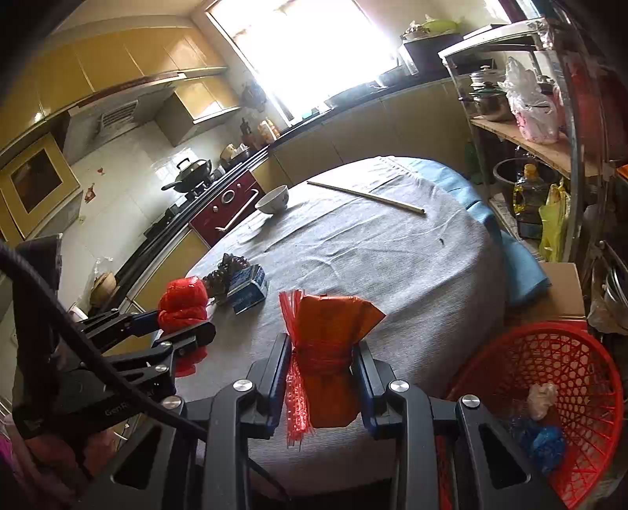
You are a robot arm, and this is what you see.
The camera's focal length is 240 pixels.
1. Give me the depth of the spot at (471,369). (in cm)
20.4 cm
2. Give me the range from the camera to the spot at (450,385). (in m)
0.203 m
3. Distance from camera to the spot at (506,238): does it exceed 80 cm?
no
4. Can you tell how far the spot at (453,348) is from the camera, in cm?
19.4 cm
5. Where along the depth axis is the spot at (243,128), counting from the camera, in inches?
72.2 in
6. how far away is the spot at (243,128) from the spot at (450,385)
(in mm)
2343 mm
